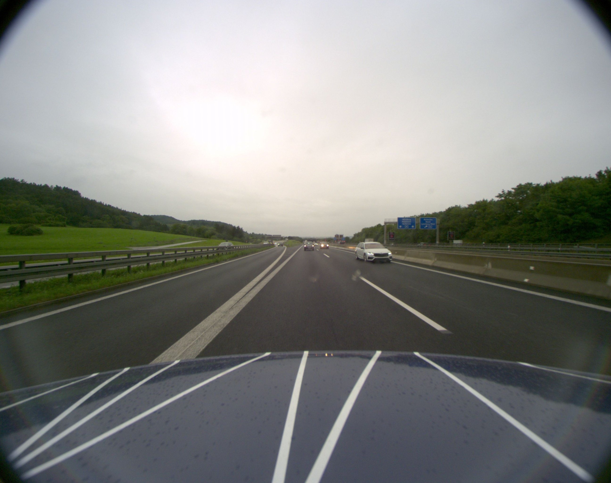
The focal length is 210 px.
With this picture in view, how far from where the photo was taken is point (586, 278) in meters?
5.51

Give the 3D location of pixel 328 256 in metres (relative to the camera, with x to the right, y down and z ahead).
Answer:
(2.33, 1.36, 22.49)

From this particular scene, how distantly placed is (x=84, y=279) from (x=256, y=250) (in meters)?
27.5

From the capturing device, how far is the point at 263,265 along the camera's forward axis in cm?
1530

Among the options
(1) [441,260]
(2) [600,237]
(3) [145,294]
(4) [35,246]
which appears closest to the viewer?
(3) [145,294]

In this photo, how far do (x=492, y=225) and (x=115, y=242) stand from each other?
101192mm

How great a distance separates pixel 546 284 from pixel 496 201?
62.8 meters

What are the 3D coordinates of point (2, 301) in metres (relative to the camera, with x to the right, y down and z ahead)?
(-8.15, 1.53, 5.74)

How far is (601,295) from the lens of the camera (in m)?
5.18

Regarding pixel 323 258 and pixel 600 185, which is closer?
pixel 323 258

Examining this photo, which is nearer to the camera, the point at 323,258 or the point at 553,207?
the point at 323,258

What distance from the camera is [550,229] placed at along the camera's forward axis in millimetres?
37916

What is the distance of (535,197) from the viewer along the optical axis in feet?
143

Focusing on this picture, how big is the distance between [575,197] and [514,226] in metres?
12.9

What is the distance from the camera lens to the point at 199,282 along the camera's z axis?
946 centimetres

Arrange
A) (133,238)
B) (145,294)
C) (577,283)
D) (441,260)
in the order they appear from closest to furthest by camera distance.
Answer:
(577,283) → (145,294) → (441,260) → (133,238)

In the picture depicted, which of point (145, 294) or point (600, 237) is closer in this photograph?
point (145, 294)

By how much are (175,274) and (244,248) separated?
19.6 metres

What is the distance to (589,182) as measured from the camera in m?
37.5

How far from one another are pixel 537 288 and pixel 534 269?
644 mm

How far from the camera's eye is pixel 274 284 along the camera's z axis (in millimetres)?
8633

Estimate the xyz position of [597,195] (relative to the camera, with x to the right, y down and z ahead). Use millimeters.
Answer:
(46212, -7645, 34128)

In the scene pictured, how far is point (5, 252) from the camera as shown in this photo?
37.2 metres
